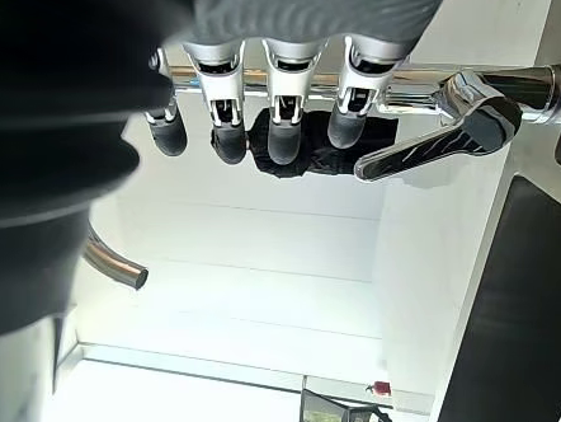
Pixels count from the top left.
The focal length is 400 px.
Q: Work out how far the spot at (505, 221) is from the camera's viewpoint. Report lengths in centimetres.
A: 43.2 cm.
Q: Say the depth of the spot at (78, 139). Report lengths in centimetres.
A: 6.0 cm.
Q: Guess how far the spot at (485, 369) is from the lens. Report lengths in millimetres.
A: 513 mm.
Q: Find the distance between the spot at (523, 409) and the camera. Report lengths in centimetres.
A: 51.3 cm.
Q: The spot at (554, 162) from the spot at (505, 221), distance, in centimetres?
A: 11.3 cm.
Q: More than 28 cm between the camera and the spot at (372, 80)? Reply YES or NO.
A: NO.
